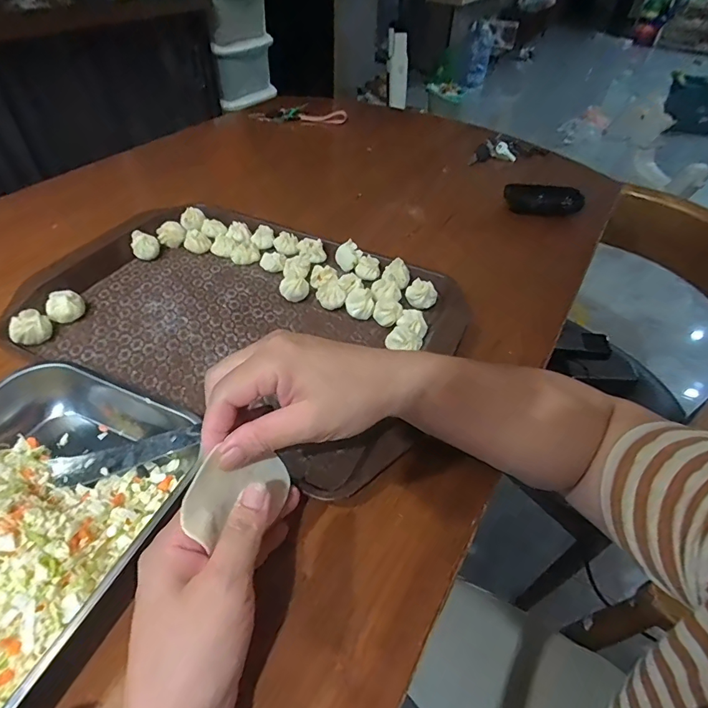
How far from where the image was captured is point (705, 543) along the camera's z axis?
0.778 feet

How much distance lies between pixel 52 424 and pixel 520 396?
1.204 ft

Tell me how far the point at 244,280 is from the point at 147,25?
143.1 centimetres

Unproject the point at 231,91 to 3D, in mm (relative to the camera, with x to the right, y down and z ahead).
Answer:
(-504, -1082, 1784)

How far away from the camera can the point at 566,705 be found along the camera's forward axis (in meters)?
0.448

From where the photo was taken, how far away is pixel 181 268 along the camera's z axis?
1.674 ft

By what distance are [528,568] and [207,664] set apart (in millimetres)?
1170

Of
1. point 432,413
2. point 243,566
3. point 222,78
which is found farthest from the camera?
point 222,78

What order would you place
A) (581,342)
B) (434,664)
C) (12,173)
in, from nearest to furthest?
(434,664), (581,342), (12,173)

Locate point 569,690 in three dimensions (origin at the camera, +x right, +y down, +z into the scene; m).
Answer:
(0.226, 0.352, 0.453)

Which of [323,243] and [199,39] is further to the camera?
[199,39]

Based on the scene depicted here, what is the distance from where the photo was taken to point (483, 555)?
45.86 inches

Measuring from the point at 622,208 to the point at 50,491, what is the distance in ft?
3.611

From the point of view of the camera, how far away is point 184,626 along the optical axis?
19.3cm

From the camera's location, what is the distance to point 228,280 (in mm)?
493

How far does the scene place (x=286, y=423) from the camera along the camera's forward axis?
24.5cm

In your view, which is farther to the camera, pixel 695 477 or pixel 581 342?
pixel 581 342

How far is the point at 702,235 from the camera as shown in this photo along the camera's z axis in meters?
0.927

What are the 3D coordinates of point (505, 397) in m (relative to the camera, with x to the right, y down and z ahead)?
(0.103, 0.030, 0.295)

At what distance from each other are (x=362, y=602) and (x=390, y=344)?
0.719 feet

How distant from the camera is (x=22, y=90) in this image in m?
1.194

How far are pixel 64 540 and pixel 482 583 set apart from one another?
1137 mm
